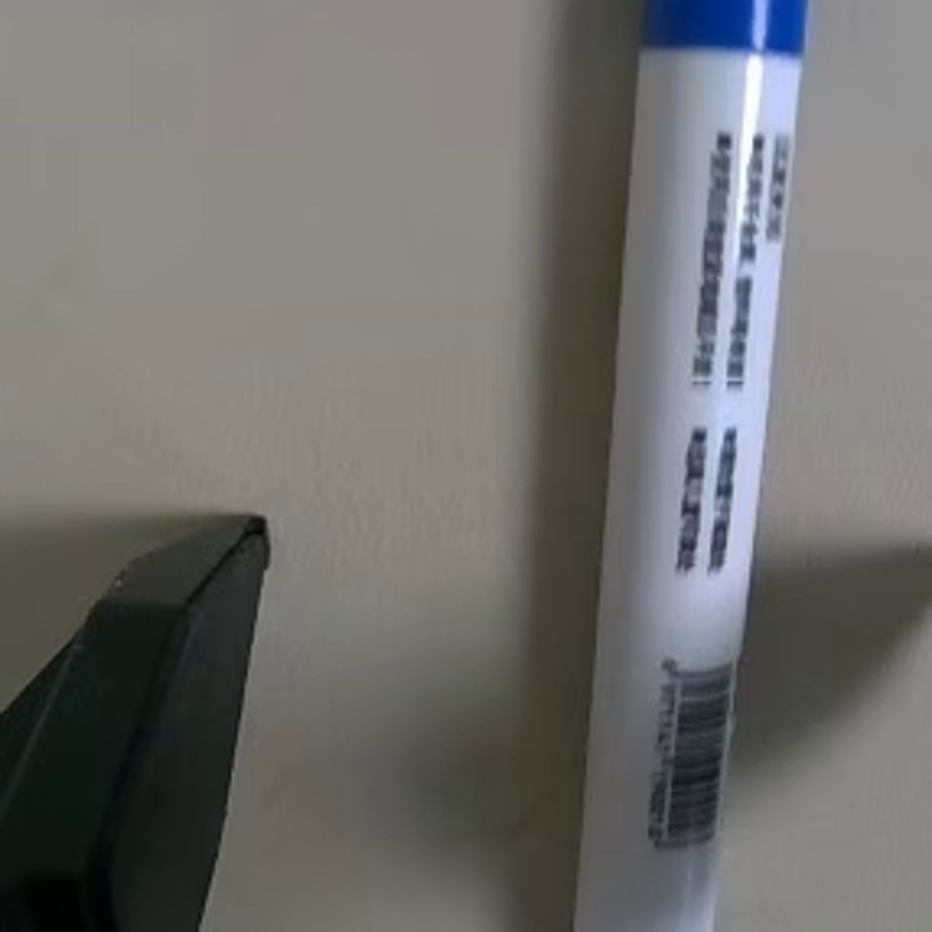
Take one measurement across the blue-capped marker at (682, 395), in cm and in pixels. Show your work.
True size ≈ 1.5 cm
Endpoints: (616, 390), (768, 403)
Size in pixels = √((768 − 616)² + (403 − 390)²) = 153 px
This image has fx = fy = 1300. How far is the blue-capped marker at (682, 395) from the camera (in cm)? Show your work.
Distance = focal length × true size ÷ size in pixels = 1300 × 1.5 ÷ 153 = 12.7 cm
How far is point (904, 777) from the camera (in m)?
0.14
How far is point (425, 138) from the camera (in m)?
0.12
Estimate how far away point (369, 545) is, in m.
0.13
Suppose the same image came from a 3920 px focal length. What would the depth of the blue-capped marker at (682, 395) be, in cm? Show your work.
Distance = focal length × true size ÷ size in pixels = 3920 × 1.5 ÷ 153 = 38.4 cm
